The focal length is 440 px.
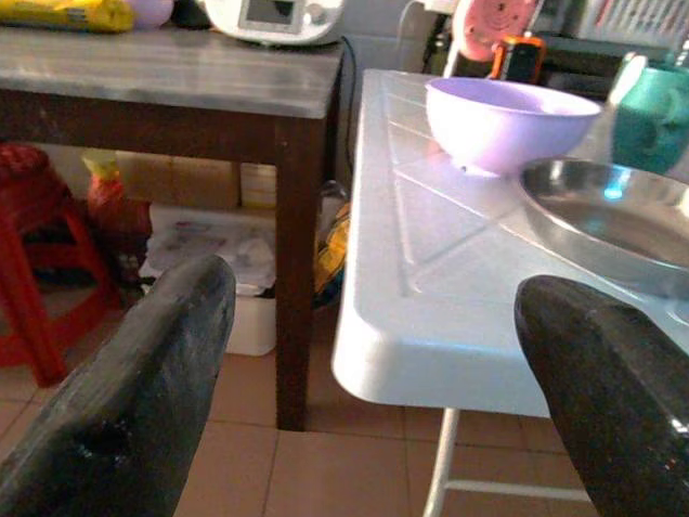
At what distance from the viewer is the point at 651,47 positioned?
2.577 feet

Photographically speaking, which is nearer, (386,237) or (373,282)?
(373,282)

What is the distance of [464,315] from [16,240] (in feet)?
3.125

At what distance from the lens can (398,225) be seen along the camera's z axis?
289 mm

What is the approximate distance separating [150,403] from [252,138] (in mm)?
561

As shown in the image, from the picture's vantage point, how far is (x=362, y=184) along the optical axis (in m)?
0.345

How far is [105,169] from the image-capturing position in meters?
1.140

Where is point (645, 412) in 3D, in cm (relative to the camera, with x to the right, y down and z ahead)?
(4.2, 2.2, 6.1)

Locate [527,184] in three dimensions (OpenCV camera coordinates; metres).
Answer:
(0.130, -0.053, 0.311)

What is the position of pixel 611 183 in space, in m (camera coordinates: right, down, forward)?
(0.207, -0.058, 0.336)

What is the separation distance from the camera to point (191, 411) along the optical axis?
76 millimetres

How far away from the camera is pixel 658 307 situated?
0.232 m

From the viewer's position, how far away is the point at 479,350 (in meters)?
0.194

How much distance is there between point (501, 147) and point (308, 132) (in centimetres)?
29.2

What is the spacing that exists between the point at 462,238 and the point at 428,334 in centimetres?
10.3

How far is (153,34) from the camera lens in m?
0.889

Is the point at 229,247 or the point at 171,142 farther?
the point at 229,247

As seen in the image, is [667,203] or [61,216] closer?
[667,203]

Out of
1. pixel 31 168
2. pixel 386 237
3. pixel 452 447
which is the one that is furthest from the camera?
pixel 31 168

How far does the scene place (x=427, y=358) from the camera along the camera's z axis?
0.641ft

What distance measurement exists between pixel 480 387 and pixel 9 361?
3.554 ft

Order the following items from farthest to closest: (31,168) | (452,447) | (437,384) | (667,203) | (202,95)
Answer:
1. (31,168)
2. (452,447)
3. (202,95)
4. (667,203)
5. (437,384)

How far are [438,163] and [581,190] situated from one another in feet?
0.399
